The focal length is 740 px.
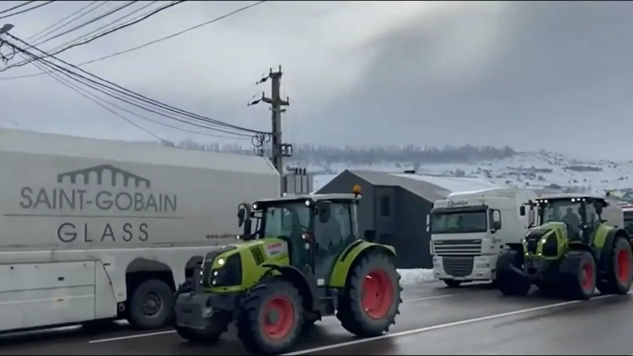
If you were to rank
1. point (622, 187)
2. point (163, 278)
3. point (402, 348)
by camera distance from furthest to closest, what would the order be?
1. point (622, 187)
2. point (163, 278)
3. point (402, 348)

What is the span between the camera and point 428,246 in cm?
3450

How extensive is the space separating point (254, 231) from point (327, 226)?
1391 mm

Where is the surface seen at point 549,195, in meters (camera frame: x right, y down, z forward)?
(6.28, 0.46, 20.03)

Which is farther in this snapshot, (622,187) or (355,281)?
(622,187)

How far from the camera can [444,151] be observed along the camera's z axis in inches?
1035

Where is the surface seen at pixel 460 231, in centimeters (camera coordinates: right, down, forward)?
(406, 150, 2102)

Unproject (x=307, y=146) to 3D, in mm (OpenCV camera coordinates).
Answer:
(-361, -1239, 29344)

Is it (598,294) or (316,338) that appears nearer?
(316,338)

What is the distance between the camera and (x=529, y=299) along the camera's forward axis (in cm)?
1694

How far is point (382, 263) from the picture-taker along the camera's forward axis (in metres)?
12.0

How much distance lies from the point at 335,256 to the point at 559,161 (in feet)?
29.2

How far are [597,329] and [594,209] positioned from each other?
22.4ft

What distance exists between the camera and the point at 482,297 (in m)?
17.8

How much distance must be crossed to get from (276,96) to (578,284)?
44.2 feet

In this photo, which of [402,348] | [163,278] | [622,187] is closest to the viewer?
[402,348]

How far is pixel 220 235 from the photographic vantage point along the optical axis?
49.7ft

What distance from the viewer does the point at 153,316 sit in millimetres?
13578

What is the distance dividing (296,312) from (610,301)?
29.6 feet

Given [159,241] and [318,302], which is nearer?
[318,302]

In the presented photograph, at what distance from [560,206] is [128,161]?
35.1 feet

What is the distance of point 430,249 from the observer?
72.4ft

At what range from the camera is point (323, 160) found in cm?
3167
